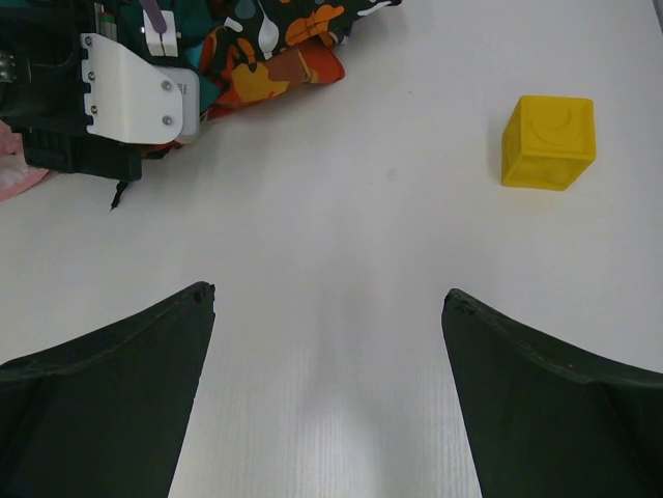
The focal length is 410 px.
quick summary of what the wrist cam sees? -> Two dark gripper fingers over a white surface, with a yellow cube on the right and patterned fabric next to a black and white mechanical device at the upper left.
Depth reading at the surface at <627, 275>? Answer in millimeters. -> 314
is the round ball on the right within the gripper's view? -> It's a cube, not a ball.
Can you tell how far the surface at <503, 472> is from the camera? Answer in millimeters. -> 96
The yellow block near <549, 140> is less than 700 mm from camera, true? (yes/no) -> Yes.
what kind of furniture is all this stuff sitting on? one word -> Table
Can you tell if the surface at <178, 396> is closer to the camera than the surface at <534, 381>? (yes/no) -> No.
